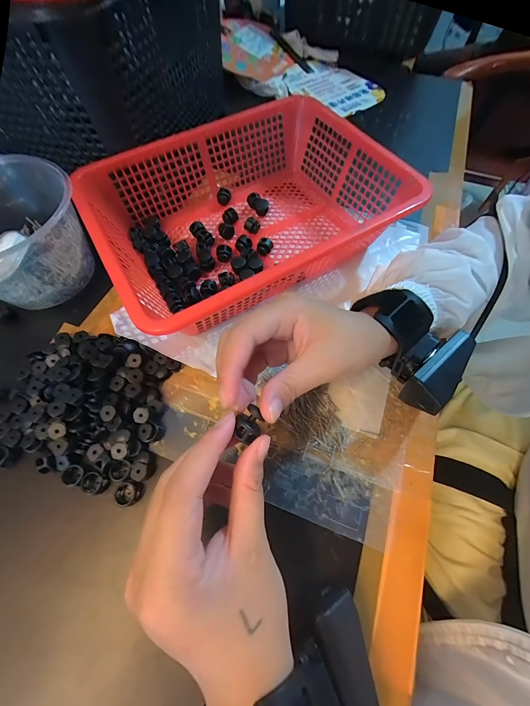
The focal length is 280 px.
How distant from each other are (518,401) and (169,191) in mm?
416

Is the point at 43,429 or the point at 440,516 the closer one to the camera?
the point at 43,429

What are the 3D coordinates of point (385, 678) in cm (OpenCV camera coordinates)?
(7.5, 20.4, 17.5)

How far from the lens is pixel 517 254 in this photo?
0.781 ft

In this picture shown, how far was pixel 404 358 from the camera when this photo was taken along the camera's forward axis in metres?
0.219

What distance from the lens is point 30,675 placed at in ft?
0.589

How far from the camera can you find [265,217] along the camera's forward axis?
350mm

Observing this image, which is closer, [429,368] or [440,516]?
[429,368]

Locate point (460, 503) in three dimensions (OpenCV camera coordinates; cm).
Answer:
(20.4, 15.8, 29.3)

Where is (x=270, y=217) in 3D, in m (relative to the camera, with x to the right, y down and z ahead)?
(0.007, -0.170, 0.352)

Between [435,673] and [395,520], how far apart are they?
0.184 metres

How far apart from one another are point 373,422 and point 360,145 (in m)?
0.291

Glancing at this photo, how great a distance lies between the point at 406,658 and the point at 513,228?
343mm

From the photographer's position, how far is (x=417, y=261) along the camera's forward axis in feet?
0.794

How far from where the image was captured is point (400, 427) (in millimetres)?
243

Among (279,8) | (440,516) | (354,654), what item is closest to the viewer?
(354,654)

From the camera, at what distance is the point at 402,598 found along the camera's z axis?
19.4cm

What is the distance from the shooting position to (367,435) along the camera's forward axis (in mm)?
240

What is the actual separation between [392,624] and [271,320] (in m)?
0.219

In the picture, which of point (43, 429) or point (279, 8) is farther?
point (279, 8)

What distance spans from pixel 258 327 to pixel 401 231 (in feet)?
0.919

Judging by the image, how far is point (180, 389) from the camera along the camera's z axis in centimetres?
26.0

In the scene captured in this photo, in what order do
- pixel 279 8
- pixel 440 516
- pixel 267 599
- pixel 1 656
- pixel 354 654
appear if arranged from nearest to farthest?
pixel 267 599, pixel 354 654, pixel 1 656, pixel 440 516, pixel 279 8
